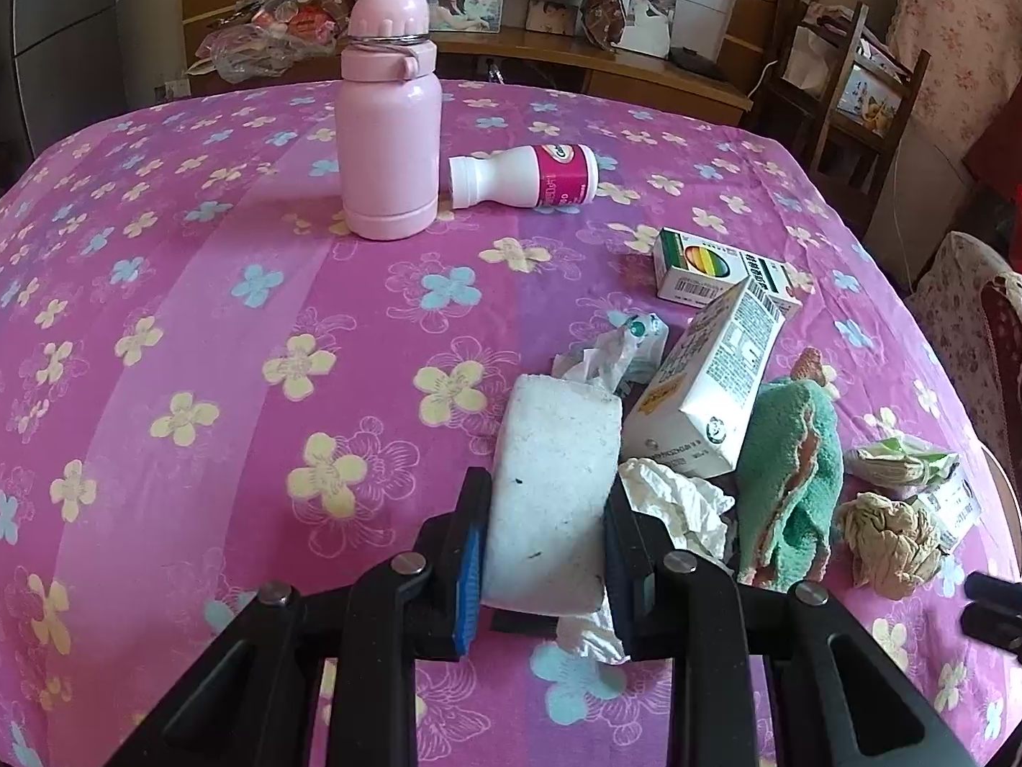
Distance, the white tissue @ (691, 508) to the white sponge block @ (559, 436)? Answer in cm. 7.2 centimetres.
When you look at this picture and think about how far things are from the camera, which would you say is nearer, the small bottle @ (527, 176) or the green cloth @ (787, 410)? The green cloth.
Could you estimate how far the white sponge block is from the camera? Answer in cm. 10.5 centimetres.
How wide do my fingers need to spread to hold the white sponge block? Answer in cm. 2.6 centimetres.
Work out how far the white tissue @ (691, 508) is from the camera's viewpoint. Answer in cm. 14.6 centimetres.
